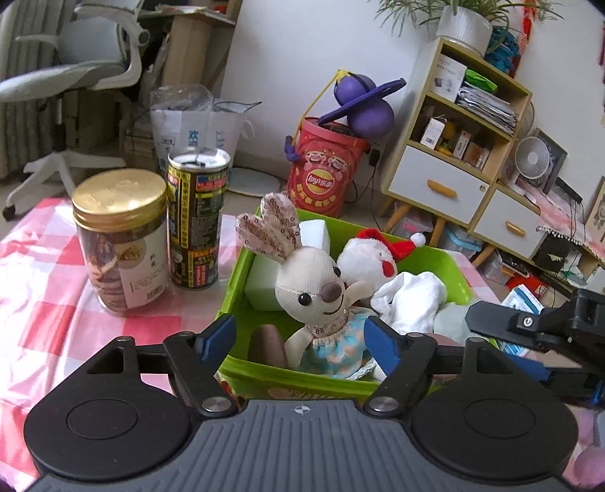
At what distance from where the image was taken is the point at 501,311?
0.111 meters

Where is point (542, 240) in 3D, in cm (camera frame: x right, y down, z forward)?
(105.2, -6.7, 89.7)

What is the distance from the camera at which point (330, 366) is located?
198 mm

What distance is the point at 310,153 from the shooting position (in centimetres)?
97.4

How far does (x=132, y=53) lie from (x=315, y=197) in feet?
2.902

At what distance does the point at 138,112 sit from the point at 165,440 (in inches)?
48.87

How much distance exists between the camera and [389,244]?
0.310 meters

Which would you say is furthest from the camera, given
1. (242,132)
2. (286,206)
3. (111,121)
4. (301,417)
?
(111,121)

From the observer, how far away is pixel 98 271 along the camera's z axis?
0.187m

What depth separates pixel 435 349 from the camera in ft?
0.290

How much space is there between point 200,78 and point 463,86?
110.8cm

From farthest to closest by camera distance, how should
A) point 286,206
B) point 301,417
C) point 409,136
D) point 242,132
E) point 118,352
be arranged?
point 242,132, point 409,136, point 286,206, point 118,352, point 301,417

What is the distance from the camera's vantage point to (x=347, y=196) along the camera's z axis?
1.198 meters

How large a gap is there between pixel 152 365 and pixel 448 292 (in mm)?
325

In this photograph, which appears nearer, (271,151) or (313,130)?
(313,130)

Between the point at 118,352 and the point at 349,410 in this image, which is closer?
the point at 349,410

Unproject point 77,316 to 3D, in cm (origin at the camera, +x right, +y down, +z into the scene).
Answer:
(-20.7, 5.6, 19.6)

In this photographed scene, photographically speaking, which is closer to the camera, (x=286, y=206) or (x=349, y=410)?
(x=349, y=410)

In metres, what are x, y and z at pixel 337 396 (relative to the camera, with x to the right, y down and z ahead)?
(0.022, 0.086, 0.158)

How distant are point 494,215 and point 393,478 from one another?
1.152 meters

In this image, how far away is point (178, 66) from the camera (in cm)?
87.1

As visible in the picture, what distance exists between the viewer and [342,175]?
101.4cm

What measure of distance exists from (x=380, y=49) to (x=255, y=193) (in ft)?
2.596
